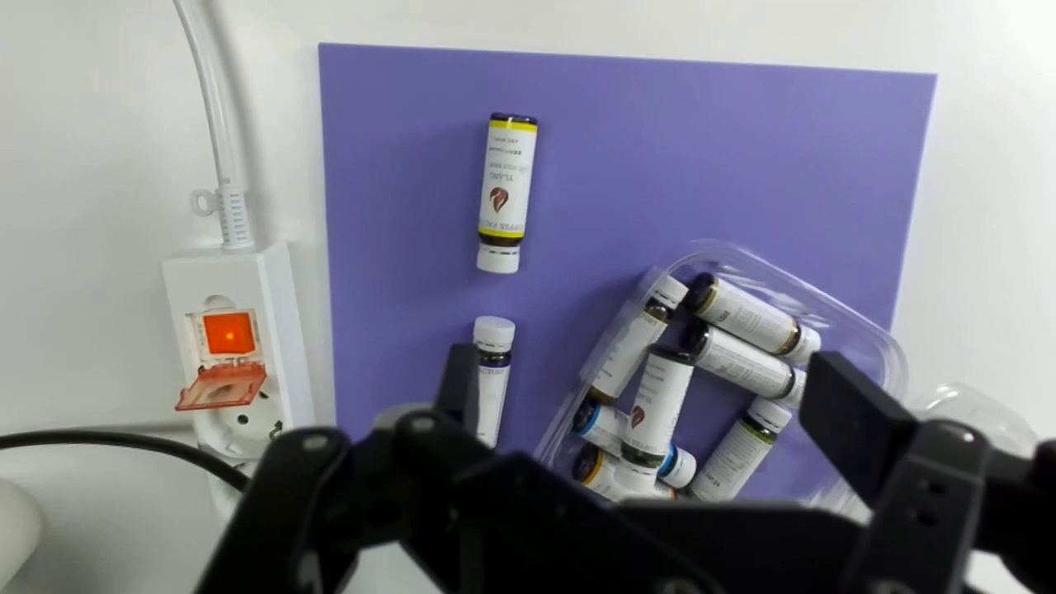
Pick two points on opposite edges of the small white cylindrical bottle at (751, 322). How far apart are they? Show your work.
Real span ≈ 2.3 cm
Edges: (743, 339), (763, 301)
Apparent span = √((763 - 743)² + (339 - 301)²) = 43 px
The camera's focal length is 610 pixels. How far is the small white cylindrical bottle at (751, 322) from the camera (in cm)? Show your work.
Distance = focal length × real span / apparent span = 610 × 2.3 / 43 = 32.6 cm
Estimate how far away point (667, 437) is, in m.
0.335
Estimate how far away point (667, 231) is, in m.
0.333
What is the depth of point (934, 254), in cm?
35.3
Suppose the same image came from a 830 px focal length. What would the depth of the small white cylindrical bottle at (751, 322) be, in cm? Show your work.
Distance = focal length × real span / apparent span = 830 × 2.3 / 43 = 44.4 cm
